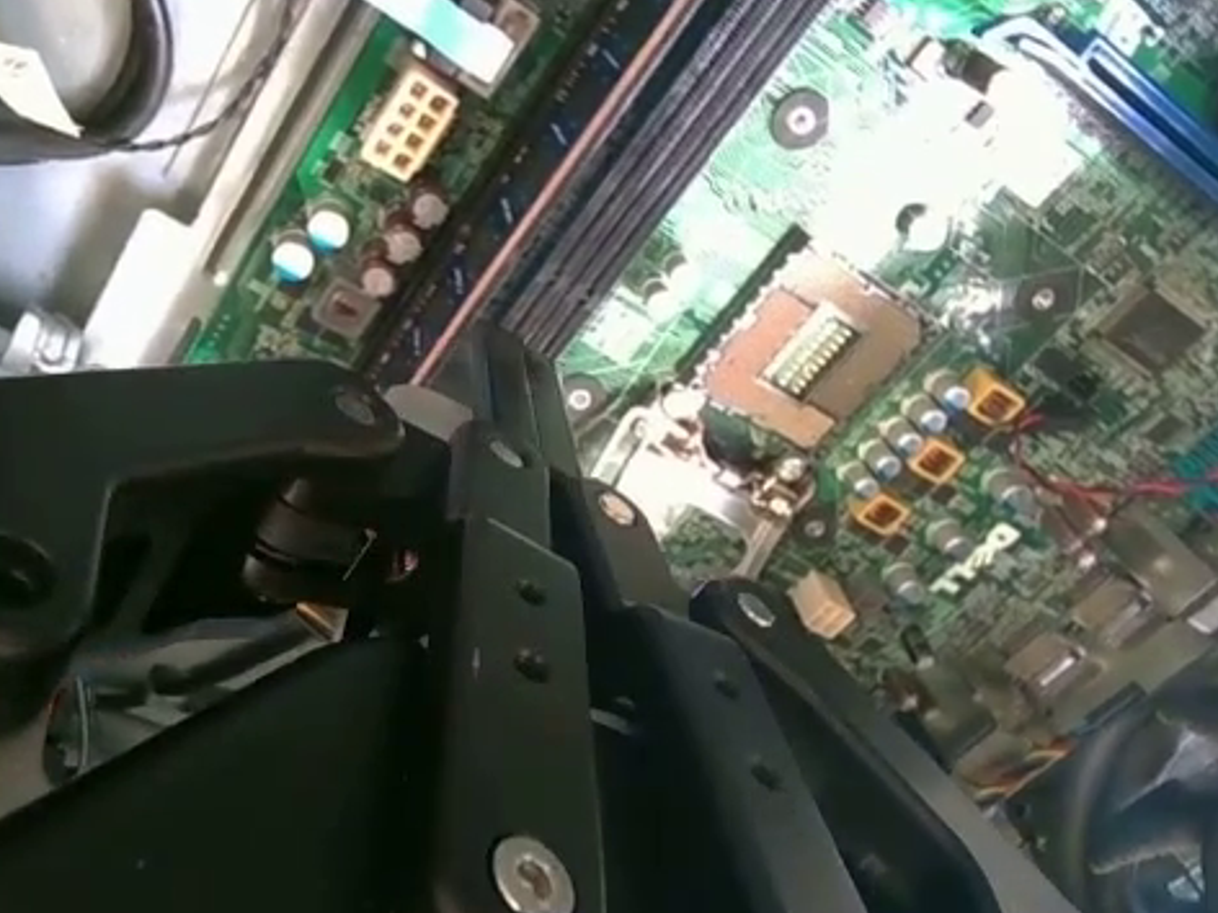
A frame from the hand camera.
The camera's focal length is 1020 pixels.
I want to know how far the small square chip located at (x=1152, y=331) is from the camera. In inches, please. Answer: I'd say 9.1in.
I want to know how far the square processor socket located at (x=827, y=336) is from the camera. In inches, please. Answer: I'd say 9.0in.
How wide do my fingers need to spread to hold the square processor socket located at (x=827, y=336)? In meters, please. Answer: That'd be about 0.039m.
